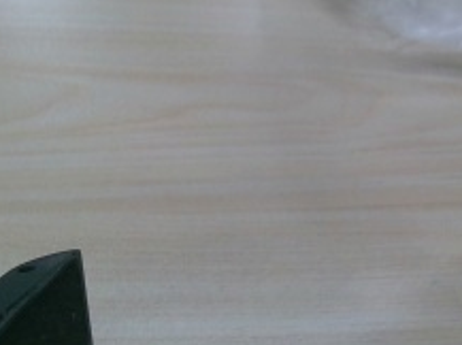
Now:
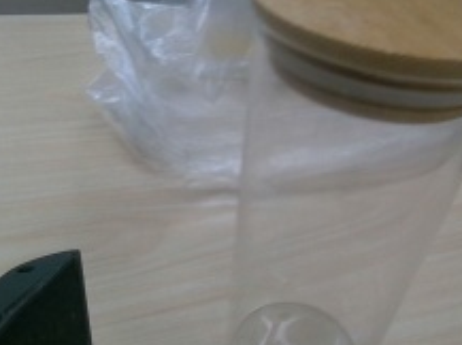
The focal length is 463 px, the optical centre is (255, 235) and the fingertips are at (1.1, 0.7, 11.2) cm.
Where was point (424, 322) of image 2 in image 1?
out of view
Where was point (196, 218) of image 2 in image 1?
[417, 92]
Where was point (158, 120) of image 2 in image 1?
out of view
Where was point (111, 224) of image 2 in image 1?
[305, 82]
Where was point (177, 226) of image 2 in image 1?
[392, 99]
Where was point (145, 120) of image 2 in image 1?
out of view
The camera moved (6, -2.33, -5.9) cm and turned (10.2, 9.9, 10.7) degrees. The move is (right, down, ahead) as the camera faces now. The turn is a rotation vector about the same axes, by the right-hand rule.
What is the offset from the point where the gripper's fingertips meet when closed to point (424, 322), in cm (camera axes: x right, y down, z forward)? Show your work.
Match in image 1: out of view, so can't triangulate
Depth by eye ≈ 24.0 cm
Right of the camera = (x − centre x) × depth / focal length = (424 − 255) × 24.0 / 463 = 8.8 cm
Down from the camera = (y − centre y) × depth / focal length = (322 − 235) × 24.0 / 463 = 4.5 cm
Offset = (right, down, depth) − fingertips = (8.8, 4.5, 24.0) − (1.1, 0.7, 11.2) = (7.7, 3.8, 12.8) cm
Would closing now pinch that exact spot? no
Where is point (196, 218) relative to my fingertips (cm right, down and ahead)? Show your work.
Match in image 1: (417, 92)
Lens distortion: small
With the camera's turn undone = (417, 92) rotated by (-10.2, -9.9, -10.7) degrees = (308, 164)
Shift in x = 308 − 196 = 112 px
Pixels from centre = 308 − 255 = 53 px
Depth = (focal length × move right − pixels from centre × move ahead) / shift = (463 × 6 − 53 × (-5.9)) / 112 = (2778 − (-312.7)) / 112 = 3090.7 / 112 = 27.6 cm
Right of the camera = (x − centre x) × depth / focal length = (196 − 255) × 27.6 / 463 = -3.5 cm
Down from the camera = (y − centre y) × depth / focal length = (218 − 235) × 27.6 / 463 = -1.0 cm
Offset = (right, down, depth) − fingertips = (-3.5, -1.0, 27.6) − (1.1, 0.7, 11.2) = (-4.6, -1.7, 16.4) cm
Would closing now pinch that exact spot? no
